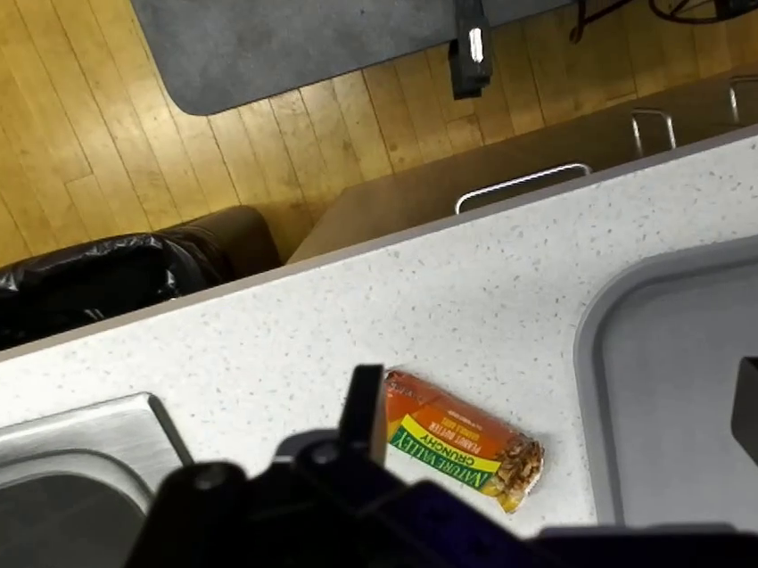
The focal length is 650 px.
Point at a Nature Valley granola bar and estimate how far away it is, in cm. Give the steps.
Pixel: (442, 431)
Edges: (438, 469), (474, 406)
Apparent span = sqrt((474 - 438)^2 + (469 - 406)^2) = 73 px
Physical span: about 4.4 cm
Depth = focal length * physical span / apparent span = 650 * 4.4 / 73 = 39.2 cm
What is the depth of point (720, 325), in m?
0.398
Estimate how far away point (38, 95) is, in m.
1.162
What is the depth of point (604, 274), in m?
0.387
